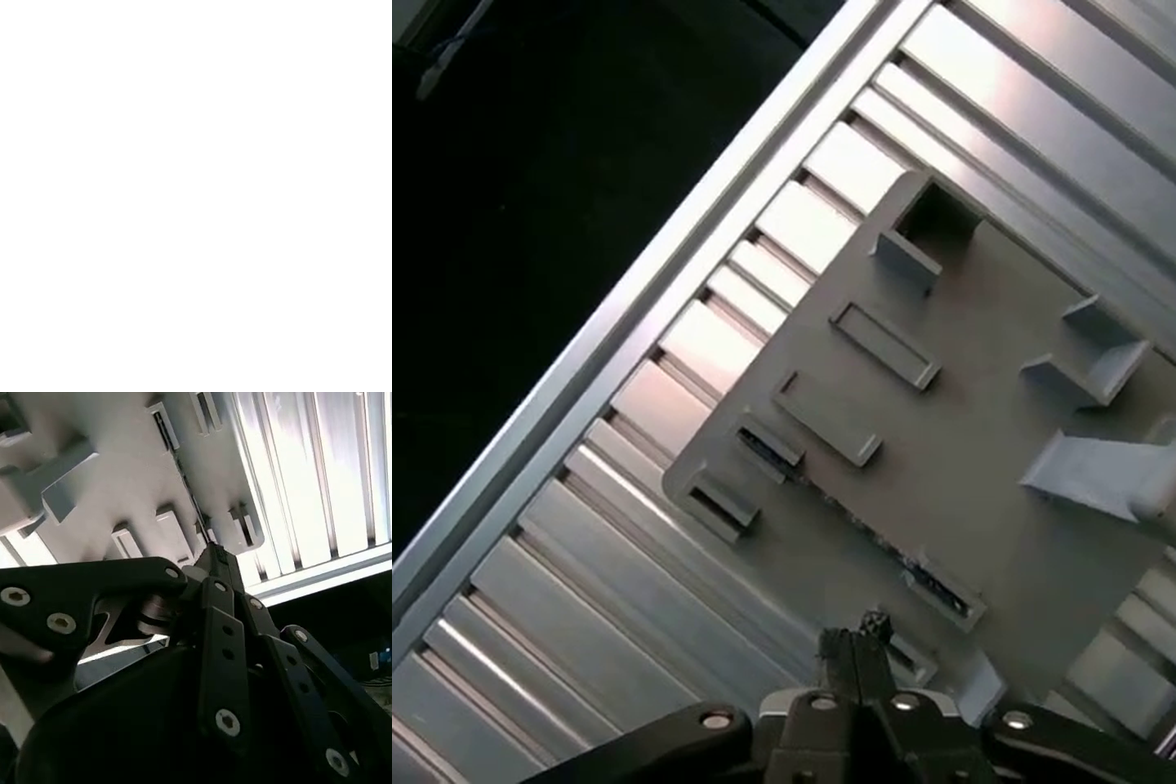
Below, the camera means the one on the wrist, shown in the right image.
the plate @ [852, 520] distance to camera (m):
0.317
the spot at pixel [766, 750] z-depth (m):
0.105
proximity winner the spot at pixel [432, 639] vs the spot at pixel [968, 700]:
spot at pixel [968, 700]
